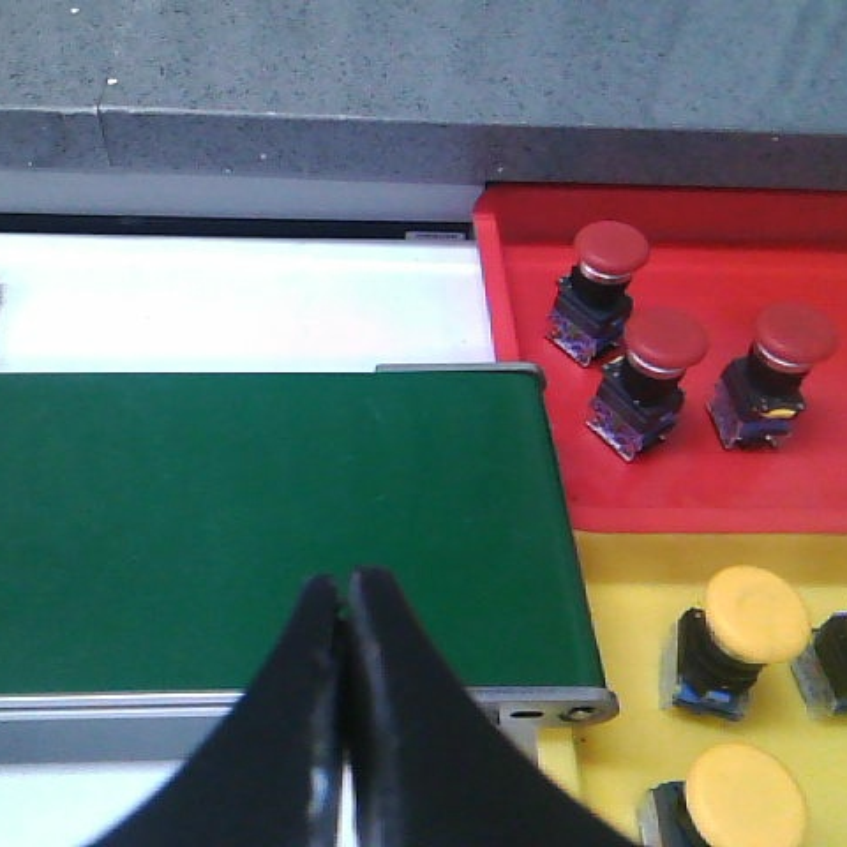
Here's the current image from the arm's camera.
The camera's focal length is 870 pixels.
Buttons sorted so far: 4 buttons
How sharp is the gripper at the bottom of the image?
Blurry and out of focus.
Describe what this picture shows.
A dark gripper reaches over a green conveyor-like surface, with push buttons sitting in coloured trays on the right.
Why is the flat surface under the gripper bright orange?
The flat surface under the gripper is green, not orange.
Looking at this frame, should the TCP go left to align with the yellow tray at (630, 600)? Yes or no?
no
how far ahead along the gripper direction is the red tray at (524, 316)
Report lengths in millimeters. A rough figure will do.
405 millimeters
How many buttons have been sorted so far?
So far, 4 buttons have been sorted.
